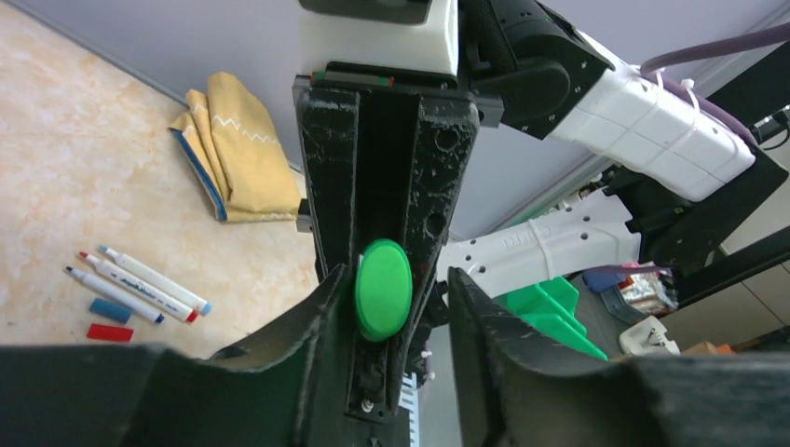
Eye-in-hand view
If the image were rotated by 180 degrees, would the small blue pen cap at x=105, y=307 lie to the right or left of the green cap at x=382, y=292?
right
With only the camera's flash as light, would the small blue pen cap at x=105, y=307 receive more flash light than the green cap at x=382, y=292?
no
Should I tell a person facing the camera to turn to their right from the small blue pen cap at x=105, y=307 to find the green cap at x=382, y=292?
no
